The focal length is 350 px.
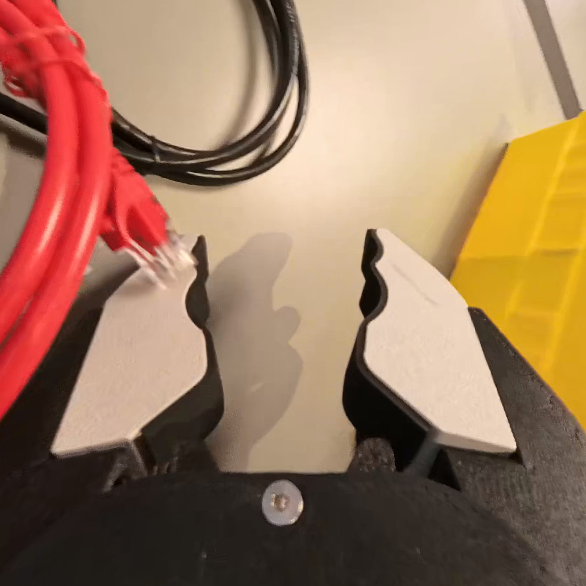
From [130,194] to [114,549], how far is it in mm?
64

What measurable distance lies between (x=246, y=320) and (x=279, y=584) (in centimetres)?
12.7

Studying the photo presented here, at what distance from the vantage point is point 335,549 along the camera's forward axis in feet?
0.161

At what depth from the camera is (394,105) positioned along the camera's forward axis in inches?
8.49

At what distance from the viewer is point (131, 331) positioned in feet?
0.277

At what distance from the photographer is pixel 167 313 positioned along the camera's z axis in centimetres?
8.9

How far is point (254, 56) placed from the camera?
158 mm

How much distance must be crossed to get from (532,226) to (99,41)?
0.258 meters

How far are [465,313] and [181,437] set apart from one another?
7.1 cm

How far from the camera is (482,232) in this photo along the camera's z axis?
0.260 metres

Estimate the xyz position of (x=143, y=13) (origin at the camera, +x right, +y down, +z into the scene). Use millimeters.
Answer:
(-59, -112, 130)

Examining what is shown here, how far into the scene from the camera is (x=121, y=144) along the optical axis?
0.124m

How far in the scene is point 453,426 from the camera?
0.067 m

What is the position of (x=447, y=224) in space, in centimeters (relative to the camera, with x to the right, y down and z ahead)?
(11.3, -5.2, 25.7)

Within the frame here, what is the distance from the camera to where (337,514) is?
0.052 m

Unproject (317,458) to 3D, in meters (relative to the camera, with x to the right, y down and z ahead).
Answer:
(0.014, 0.088, 0.203)
